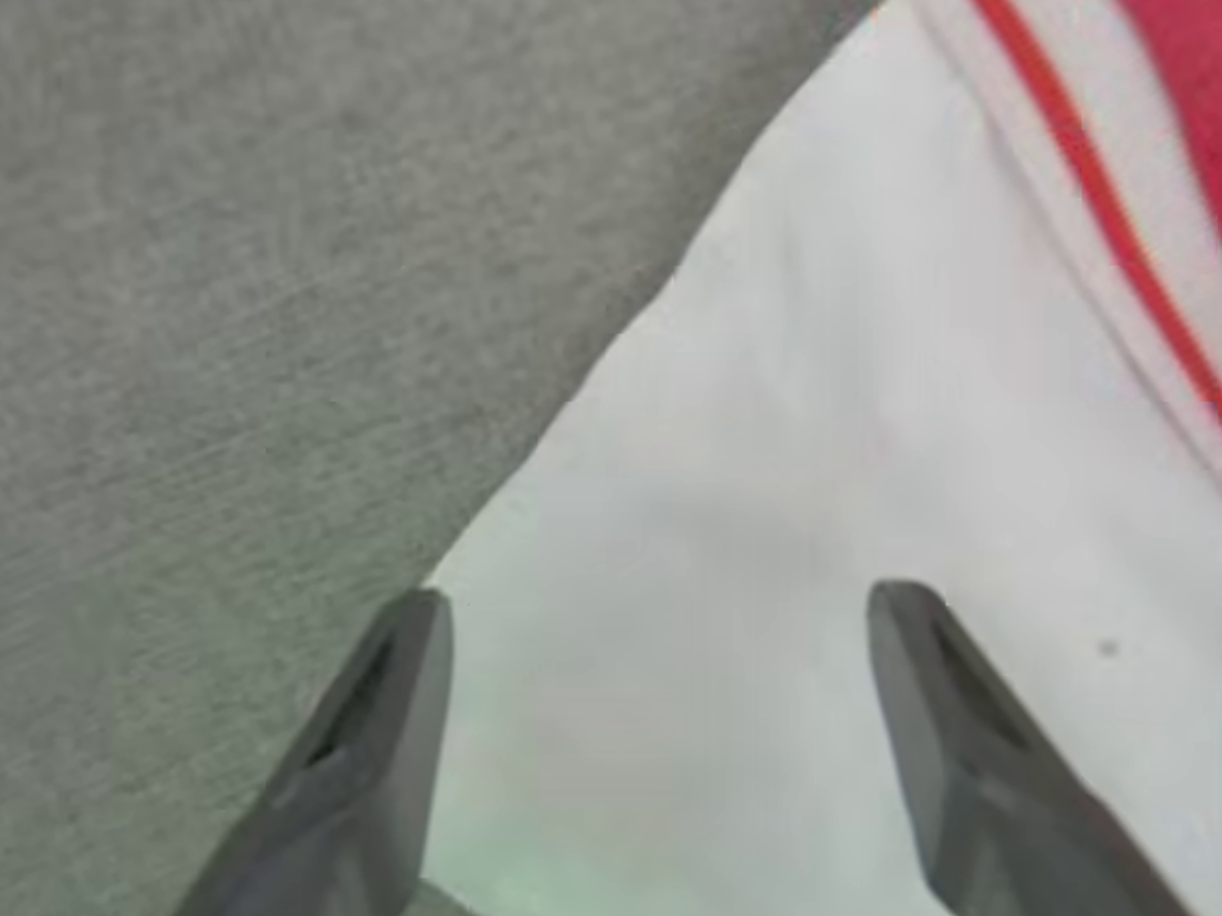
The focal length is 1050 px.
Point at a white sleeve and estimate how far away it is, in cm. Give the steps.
Location: (868, 415)
Endpoints: (484, 915), (1194, 459)
Size in pixels = √((1194 − 484)² + (915 − 459)²) = 844 px
Physical size ≈ 9.9 cm
Distance from the camera = focal length × physical size ÷ size in pixels = 1050 × 9.9 ÷ 844 = 12.3 cm
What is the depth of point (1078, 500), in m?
0.12
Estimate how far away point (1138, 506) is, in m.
0.12
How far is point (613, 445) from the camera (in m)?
0.12
